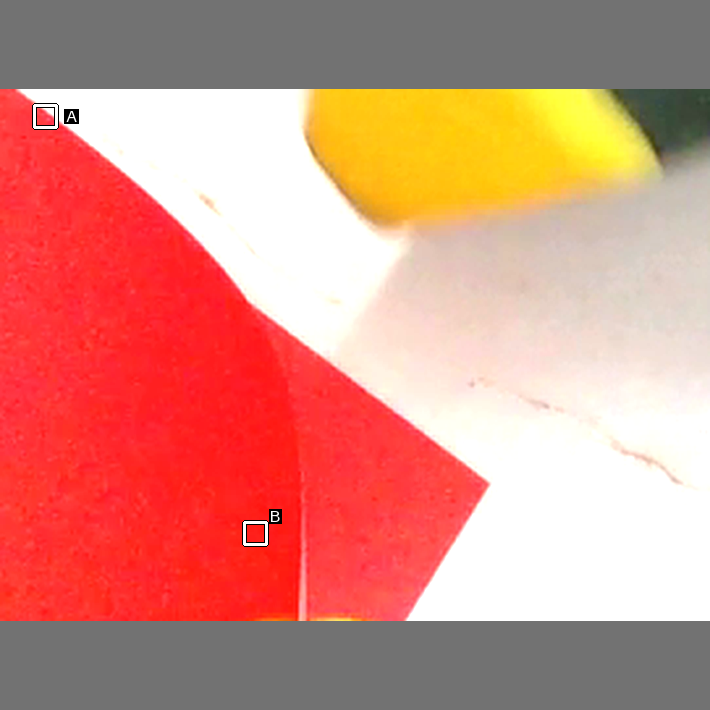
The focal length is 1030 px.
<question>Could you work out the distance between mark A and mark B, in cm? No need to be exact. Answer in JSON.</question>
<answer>{"value_cm": 7}</answer>
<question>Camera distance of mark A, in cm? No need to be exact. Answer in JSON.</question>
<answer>{"value_cm": 14}</answer>
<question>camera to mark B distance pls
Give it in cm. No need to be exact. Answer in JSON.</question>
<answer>{"value_cm": 14}</answer>
